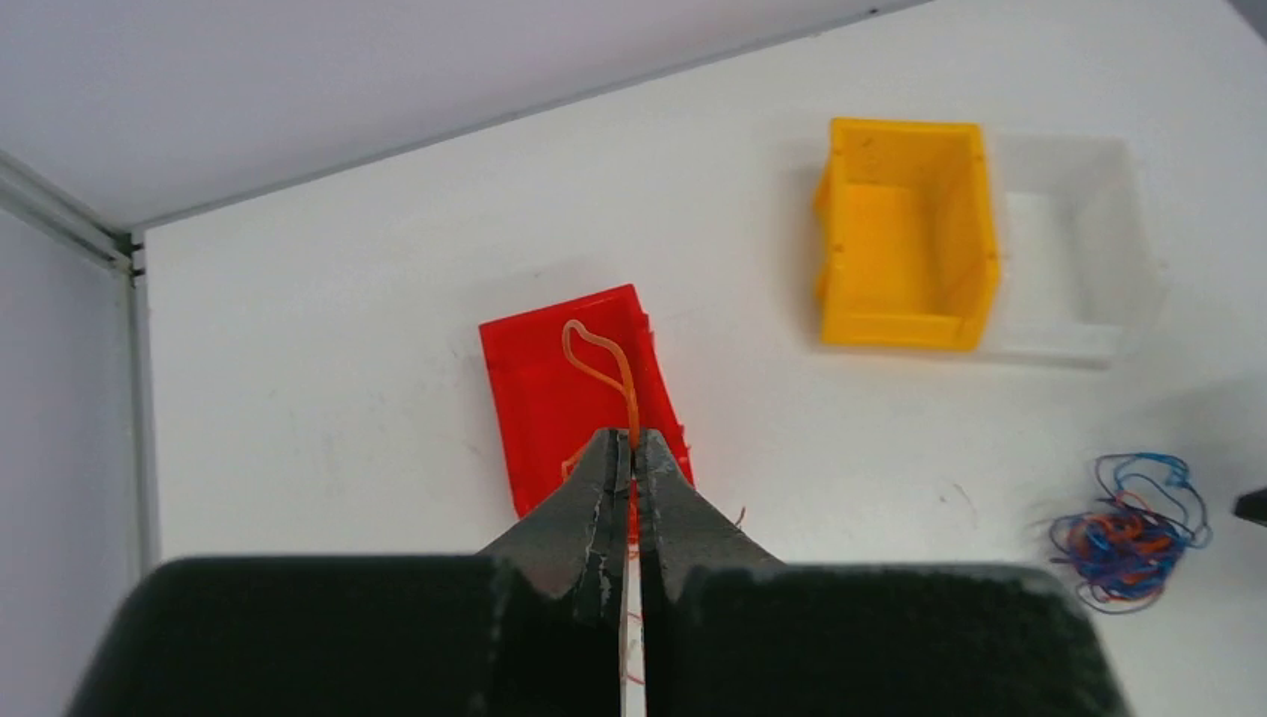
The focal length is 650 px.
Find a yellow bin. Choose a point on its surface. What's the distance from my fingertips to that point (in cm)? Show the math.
Where the fingertips would meet: pixel (635, 445), depth ≈ 14.9 cm
Yellow bin: pixel (909, 277), depth ≈ 55.9 cm
Forward = object depth - fingertip depth = 55.9 - 14.9 = 41.0 cm
Right of the fingertips ≈ 23.2 cm
Down from the fingertips ≈ -9.5 cm
Total distance = √(forward² + right² + down²) = √(41.0² + 23.2² + (-9.5)²) = 48.1 cm
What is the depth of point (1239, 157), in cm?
57.9
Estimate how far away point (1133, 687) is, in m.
0.437
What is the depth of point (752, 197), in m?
0.596
